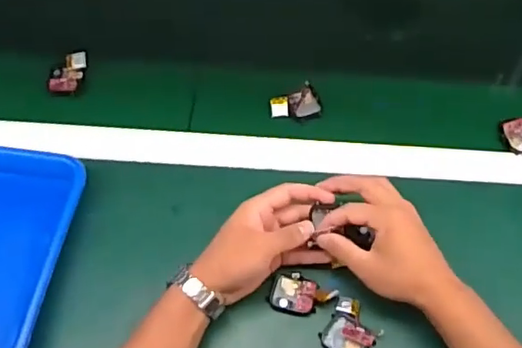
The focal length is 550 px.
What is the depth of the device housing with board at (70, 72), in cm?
64.3
